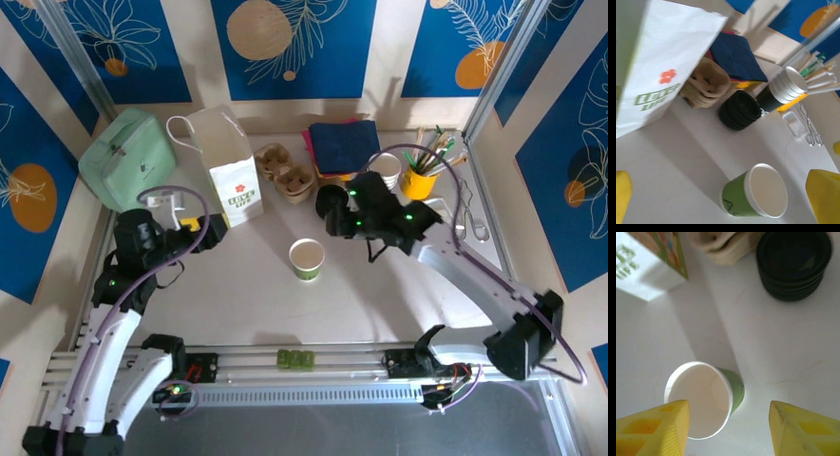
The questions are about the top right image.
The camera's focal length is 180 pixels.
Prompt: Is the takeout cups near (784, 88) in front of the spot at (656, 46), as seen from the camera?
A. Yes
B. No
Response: B

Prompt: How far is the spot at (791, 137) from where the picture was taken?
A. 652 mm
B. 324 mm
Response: A

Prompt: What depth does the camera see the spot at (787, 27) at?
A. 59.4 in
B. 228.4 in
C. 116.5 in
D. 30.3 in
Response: D

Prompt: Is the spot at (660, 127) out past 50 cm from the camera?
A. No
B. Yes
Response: A

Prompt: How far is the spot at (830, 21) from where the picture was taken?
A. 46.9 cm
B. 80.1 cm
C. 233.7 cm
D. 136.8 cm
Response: B

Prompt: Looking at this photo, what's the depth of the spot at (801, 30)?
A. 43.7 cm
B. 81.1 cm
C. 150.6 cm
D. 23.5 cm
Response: B

